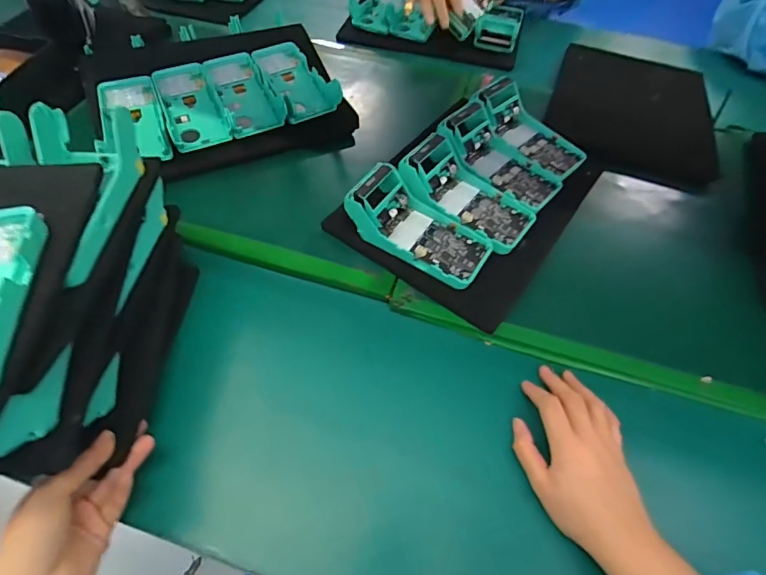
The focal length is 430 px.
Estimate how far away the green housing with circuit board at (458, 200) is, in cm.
53.3
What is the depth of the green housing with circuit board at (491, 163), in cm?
56.7
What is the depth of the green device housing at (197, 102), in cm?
61.6
